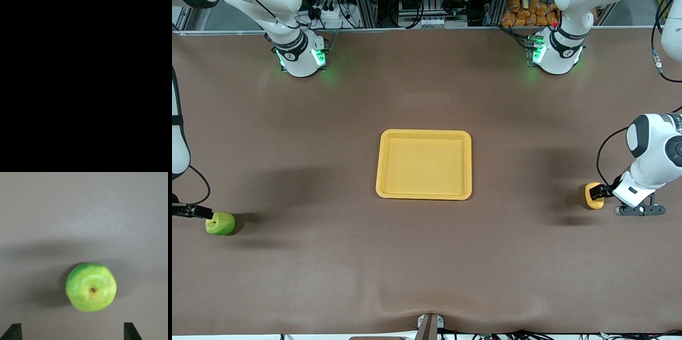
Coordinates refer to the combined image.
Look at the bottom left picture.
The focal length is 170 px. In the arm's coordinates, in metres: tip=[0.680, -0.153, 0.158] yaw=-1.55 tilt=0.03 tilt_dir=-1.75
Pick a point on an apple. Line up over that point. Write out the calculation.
Apple: pixel (91, 286)
Going straight down, the gripper lands at: (74, 294)
Error right in the image ~ 0.025 m
Error up in the image ~ 0.009 m
Image right, in the arm's axes = (cos(yaw), sin(yaw)) = (cos(-1.55), sin(-1.55)) = (0.021, -1.000)
Image up, in the arm's axes = (-sin(yaw), cos(yaw)) = (1.000, 0.021)
Move = error right * image right + error up * image up = 0.025 * (0.021, -1.000) + 0.009 * (1.000, 0.021) = (0.010, -0.025) m
New position = tip + move = (0.680, -0.153) + (0.010, -0.025) = (0.690, -0.178) m
Length of the move = sqrt(0.010**2 + (-0.025)**2) = 0.027 m
Lined up already (within 0.02 m)? 0.027 >= 0.02, so no
